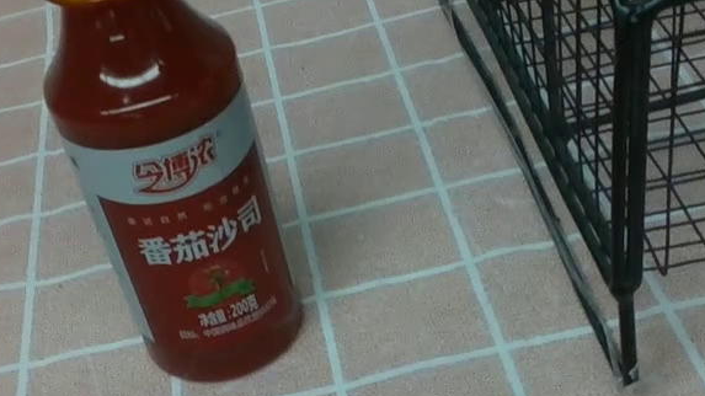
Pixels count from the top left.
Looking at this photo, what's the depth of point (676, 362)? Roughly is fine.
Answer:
around 12 inches
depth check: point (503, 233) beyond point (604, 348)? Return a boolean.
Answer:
true
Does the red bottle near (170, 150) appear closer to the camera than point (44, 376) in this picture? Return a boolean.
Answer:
true
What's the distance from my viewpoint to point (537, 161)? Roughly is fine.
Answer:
around 15 inches
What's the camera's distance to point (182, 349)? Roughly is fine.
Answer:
around 13 inches
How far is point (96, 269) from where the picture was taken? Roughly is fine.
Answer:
around 15 inches
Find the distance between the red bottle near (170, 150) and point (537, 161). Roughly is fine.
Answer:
around 6 inches
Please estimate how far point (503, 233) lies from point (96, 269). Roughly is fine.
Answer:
around 5 inches
